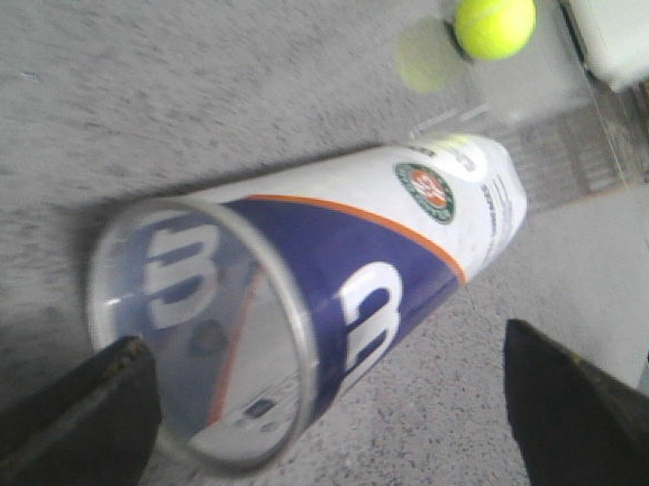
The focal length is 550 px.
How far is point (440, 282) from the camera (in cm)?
18.6
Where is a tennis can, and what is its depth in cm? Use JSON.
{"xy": [288, 319], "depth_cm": 12.4}
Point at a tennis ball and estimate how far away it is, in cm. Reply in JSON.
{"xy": [492, 28], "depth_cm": 45.0}
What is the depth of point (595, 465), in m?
0.081
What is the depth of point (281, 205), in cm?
14.4
